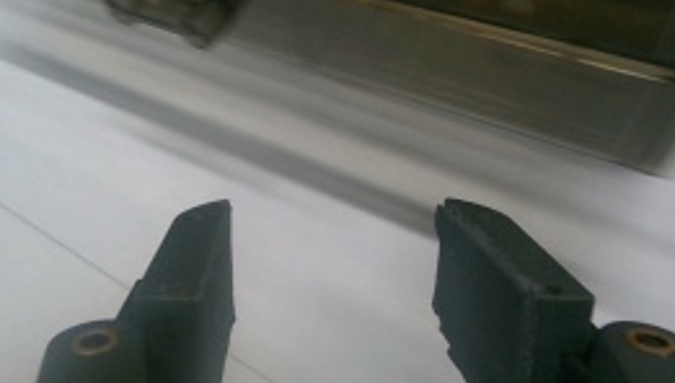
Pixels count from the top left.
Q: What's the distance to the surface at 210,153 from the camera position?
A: About 7.1 in.
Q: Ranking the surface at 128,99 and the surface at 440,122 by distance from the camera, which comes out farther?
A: The surface at 128,99.
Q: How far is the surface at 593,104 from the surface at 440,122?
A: About 1.6 in.
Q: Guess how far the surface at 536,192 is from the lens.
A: About 6.1 in.
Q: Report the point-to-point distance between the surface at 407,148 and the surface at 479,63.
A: About 1.2 in.
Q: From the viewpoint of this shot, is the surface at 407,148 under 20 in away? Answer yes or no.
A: Yes.
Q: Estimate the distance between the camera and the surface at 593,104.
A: About 5.7 in.
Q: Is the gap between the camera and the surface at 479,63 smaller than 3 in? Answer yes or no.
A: No.
